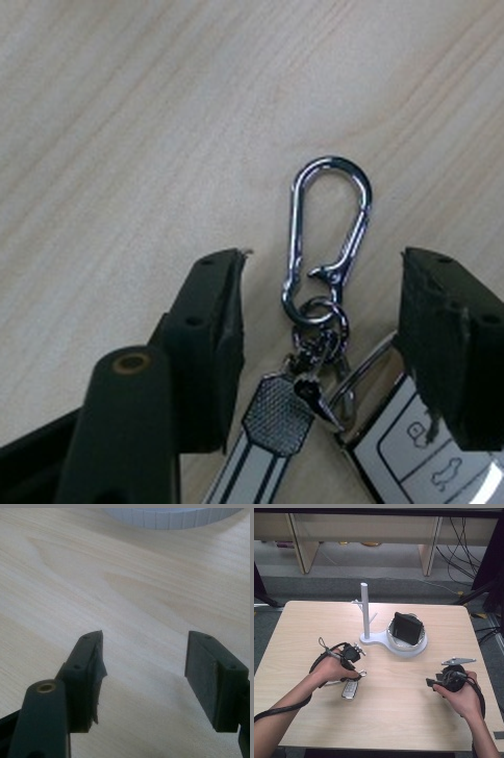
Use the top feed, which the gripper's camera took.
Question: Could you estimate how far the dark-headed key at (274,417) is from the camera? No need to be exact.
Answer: 11 centimeters

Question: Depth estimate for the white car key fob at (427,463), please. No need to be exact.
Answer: 11 centimeters

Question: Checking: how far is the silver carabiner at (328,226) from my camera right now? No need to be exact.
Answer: 12 centimeters

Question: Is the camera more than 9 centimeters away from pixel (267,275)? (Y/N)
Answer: Y

